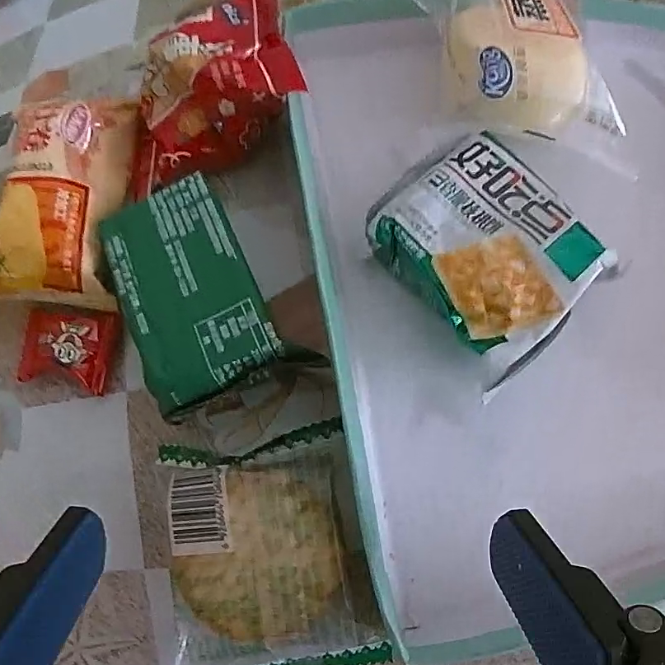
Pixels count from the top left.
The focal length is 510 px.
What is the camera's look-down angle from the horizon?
72 degrees
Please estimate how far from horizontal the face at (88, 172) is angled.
62 degrees
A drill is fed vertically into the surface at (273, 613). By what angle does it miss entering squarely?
0 degrees
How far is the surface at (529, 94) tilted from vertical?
46 degrees
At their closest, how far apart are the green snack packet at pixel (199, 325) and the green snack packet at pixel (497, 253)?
32 mm
